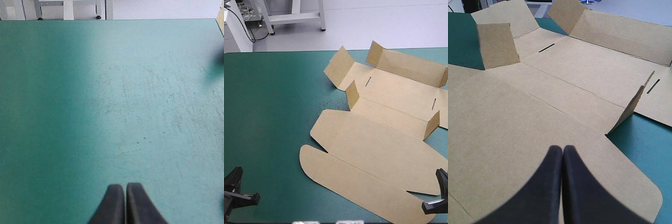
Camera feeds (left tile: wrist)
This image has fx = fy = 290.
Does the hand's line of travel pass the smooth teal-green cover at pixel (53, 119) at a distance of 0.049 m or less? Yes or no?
No.
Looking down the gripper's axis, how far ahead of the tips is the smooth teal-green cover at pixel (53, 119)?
30.7 cm.
